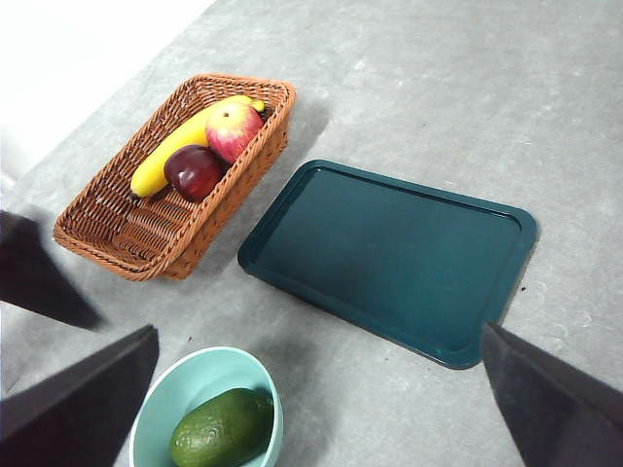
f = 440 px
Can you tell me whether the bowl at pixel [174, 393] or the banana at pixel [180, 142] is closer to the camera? the bowl
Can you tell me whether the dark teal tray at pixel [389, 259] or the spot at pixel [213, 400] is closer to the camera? the spot at pixel [213, 400]
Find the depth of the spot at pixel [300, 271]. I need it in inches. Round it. 18 in
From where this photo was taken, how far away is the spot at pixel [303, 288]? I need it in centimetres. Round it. 43 cm
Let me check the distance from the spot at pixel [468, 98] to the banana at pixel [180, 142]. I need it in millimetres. 356 mm
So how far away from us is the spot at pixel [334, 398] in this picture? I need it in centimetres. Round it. 36 cm
